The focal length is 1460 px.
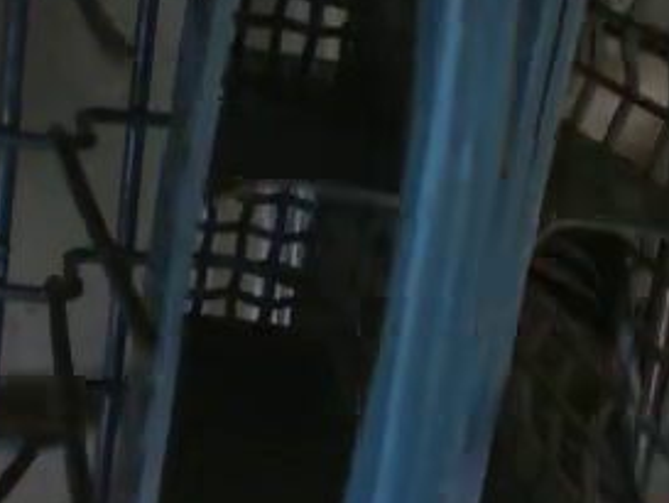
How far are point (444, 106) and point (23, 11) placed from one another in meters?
0.20

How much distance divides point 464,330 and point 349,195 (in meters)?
0.11

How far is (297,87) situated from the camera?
1.011 feet

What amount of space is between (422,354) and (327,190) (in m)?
0.11

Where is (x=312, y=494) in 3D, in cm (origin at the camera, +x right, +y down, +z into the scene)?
(-0.4, 4.2, 25.9)

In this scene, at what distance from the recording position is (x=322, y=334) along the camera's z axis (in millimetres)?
314

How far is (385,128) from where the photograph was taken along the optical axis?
27.5 cm

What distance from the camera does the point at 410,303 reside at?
0.11 m

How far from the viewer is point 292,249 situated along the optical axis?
0.34 metres

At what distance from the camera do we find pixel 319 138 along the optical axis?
0.25m

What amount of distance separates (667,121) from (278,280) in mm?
111

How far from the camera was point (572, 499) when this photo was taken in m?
0.28

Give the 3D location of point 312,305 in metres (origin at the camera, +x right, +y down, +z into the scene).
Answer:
(-0.005, 0.012, 0.322)

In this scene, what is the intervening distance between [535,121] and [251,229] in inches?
5.98

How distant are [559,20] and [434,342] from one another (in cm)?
9.1

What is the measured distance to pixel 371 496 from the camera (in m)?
0.11

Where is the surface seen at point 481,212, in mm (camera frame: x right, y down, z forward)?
(11, -3, 109)

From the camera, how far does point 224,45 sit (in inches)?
7.20
